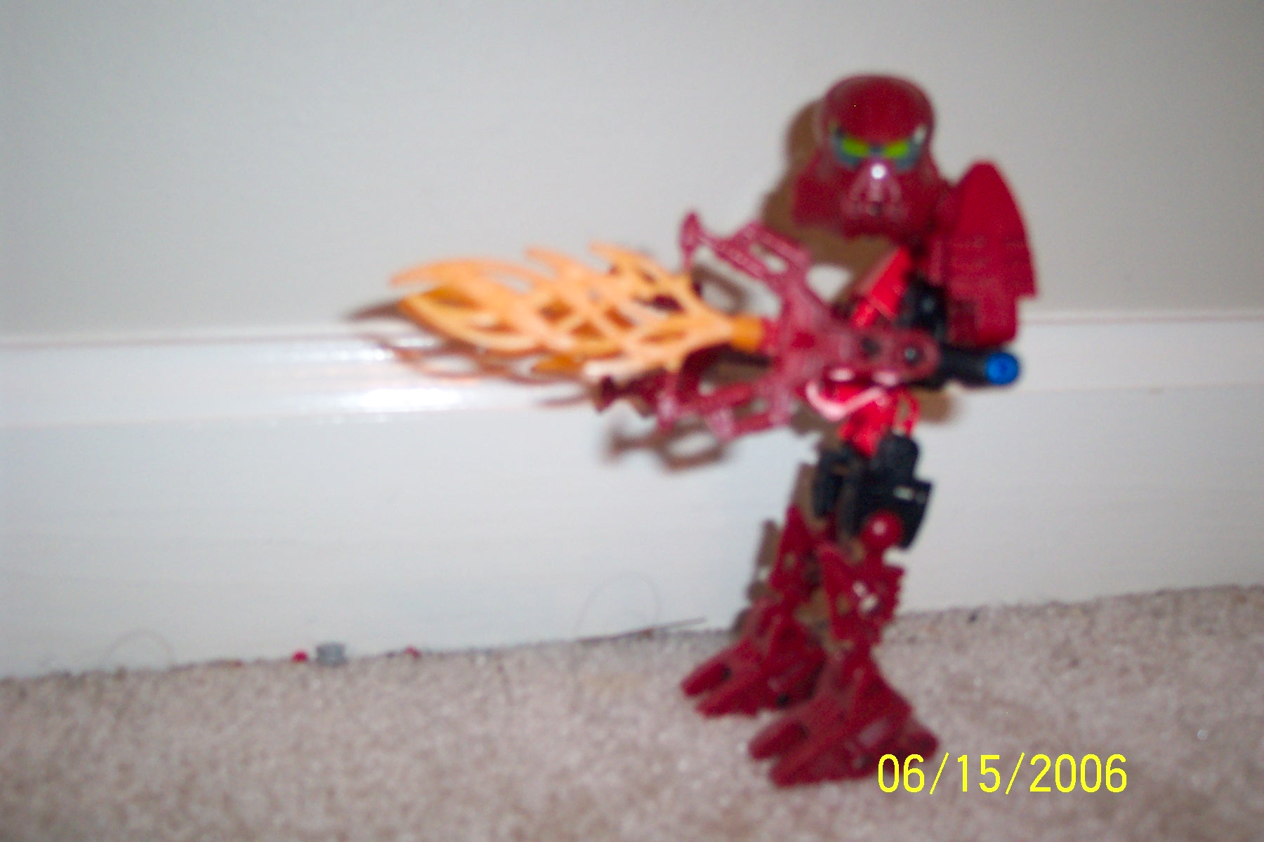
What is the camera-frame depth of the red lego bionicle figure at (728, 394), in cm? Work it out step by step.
Opposite edges: (549, 250), (925, 756)
Real size across the line of sight ~ 16.0 cm
Size in pixels = sqrt((925 - 549)**2 + (756 - 250)**2) = 630 px
Focal length ~ 1330 px
Distance = focal length * real size / size in pixels = 1330 * 16.0 / 630 = 33.8 cm
